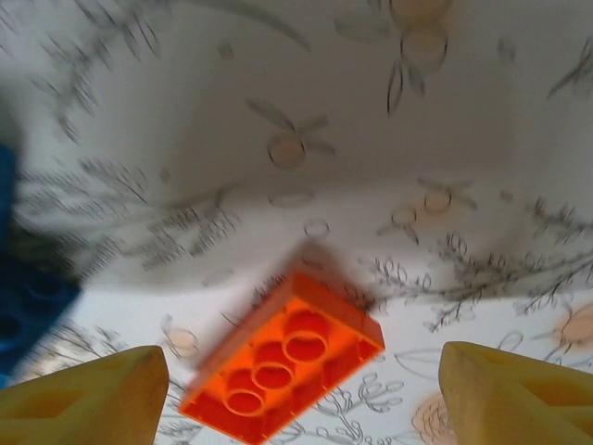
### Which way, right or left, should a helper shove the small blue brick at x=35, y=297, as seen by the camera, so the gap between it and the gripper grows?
left

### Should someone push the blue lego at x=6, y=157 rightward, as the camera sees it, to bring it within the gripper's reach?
yes

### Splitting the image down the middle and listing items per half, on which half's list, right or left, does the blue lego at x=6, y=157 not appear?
right

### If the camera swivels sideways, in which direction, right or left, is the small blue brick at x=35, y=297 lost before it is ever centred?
right

